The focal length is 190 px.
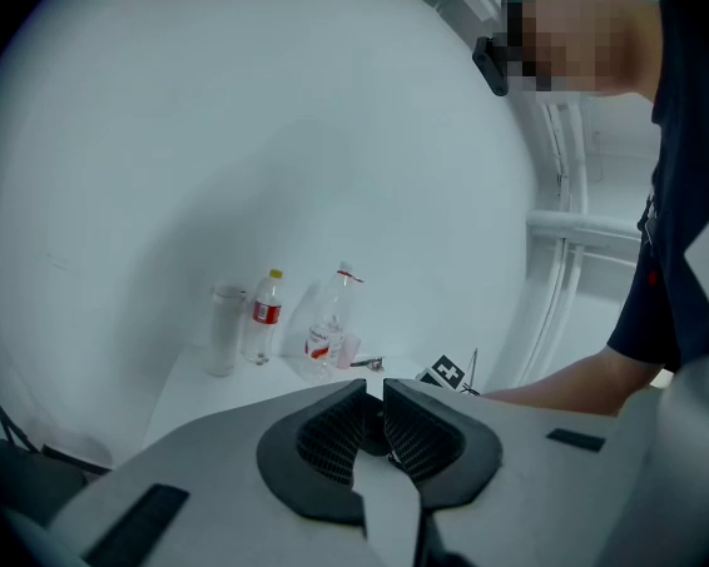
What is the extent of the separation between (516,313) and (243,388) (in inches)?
92.41

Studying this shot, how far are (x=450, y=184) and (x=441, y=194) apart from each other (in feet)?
0.280

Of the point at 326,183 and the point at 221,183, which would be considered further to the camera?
the point at 326,183

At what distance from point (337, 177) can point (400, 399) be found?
1.771 ft

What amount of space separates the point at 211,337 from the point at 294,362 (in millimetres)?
246

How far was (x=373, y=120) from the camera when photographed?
48.9 cm

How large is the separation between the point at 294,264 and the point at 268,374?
28.8 cm

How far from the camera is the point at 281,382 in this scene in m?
0.420

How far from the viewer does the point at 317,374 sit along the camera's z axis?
0.452 meters

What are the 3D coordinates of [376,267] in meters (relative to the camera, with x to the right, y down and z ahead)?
(0.072, -0.054, 0.614)

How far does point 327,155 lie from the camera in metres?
0.458

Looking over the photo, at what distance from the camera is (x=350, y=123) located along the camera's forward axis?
0.461 metres

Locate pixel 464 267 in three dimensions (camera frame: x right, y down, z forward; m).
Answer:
(0.569, -0.088, 0.884)

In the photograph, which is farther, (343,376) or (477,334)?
(477,334)

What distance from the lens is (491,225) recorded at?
3.172 feet

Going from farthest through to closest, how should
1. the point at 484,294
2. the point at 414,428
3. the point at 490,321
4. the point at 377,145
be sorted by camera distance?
the point at 490,321 > the point at 484,294 > the point at 377,145 > the point at 414,428

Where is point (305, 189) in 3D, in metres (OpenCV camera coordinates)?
(-0.130, -0.240, 0.454)

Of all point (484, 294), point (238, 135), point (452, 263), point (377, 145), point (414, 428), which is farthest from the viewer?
point (484, 294)

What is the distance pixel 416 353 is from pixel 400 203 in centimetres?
67.1

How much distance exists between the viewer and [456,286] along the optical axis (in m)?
0.881

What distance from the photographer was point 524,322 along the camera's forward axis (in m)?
1.511

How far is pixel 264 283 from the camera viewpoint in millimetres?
442
